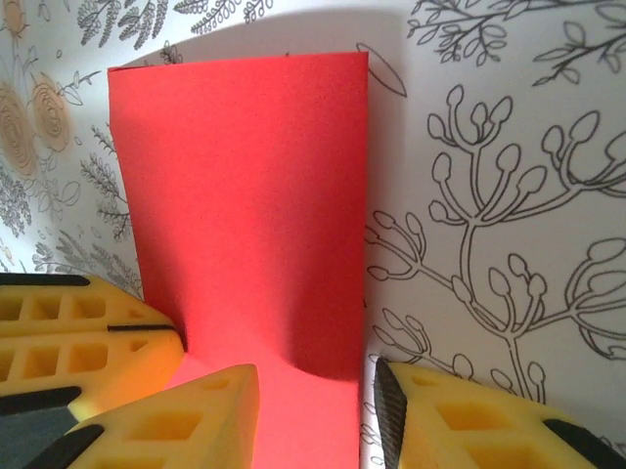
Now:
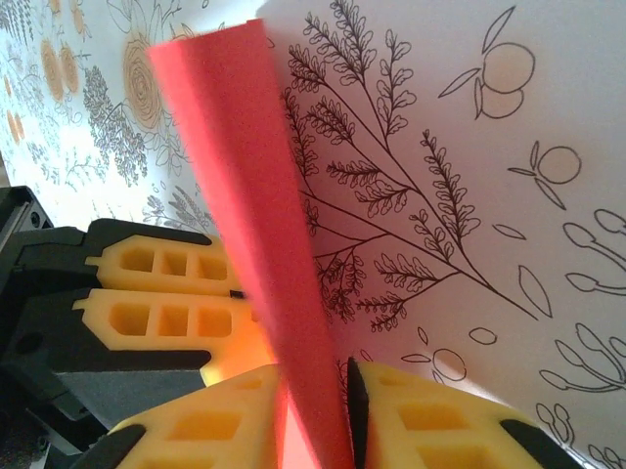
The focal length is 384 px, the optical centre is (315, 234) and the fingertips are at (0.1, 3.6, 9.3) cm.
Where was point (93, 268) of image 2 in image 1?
out of view
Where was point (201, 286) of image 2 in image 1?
[76, 325]
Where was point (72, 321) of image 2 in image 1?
out of view
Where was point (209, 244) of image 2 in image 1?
[87, 284]
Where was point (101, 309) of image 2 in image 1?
out of view
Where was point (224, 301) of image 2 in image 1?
[101, 336]
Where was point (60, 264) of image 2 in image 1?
out of view
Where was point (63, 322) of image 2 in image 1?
out of view
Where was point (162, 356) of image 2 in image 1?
[25, 398]
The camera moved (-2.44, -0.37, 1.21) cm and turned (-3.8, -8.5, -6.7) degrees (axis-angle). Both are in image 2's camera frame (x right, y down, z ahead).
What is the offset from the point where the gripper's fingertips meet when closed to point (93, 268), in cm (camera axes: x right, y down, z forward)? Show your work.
Same point in image 1: out of view, so can't triangulate
Depth by eye ≈ 11.2 cm
Right of the camera = (x − centre x) × depth ÷ focal length = (93 − 315) × 11.2 ÷ 384 = -6.5 cm
Down from the camera = (y − centre y) × depth ÷ focal length = (268 − 234) × 11.2 ÷ 384 = 1.0 cm
Offset = (right, down, depth) − fingertips = (-6.5, 1.0, 11.2) − (0.1, 3.6, 9.3) = (-6.6, -2.6, 1.9) cm
Is that point where the fingertips would close? no
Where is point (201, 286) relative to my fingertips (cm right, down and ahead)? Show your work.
Same point in image 1: (76, 325)
Lens distortion: small
Without the rotation = (76, 325) rotated by (3.8, 8.5, 6.7) degrees = (144, 270)
Disparity in x = 144 − 201 = -57 px
Pixels from centre = 144 − 315 = -171 px
Depth = (focal length × move right − pixels from centre × move ahead) ÷ disparity = (384 × (-2.44) − (-171) × 1.21) ÷ (-57) = (-936.96 − (-206.91)) ÷ (-57) = -730.05 ÷ (-57) = 12.8 cm
Right of the camera = (x − centre x) × depth ÷ focal length = (201 − 315) × 12.8 ÷ 384 = -3.8 cm
Down from the camera = (y − centre y) × depth ÷ focal length = (286 − 234) × 12.8 ÷ 384 = 1.7 cm
Offset = (right, down, depth) − fingertips = (-3.8, 1.7, 12.8) − (0.1, 3.6, 9.3) = (-3.9, -1.9, 3.5) cm
Is that point where the fingertips would close? no
